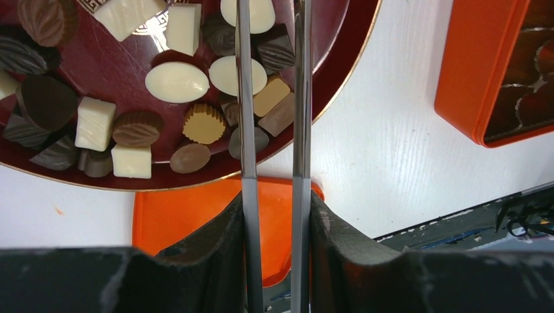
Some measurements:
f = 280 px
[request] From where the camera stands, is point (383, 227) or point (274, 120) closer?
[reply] point (274, 120)
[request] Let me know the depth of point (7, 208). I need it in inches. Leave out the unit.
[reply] 9.5
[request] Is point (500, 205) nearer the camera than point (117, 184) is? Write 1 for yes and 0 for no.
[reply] 0
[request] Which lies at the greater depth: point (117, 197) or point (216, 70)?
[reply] point (117, 197)
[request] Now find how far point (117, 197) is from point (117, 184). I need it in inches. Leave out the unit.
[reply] 1.9
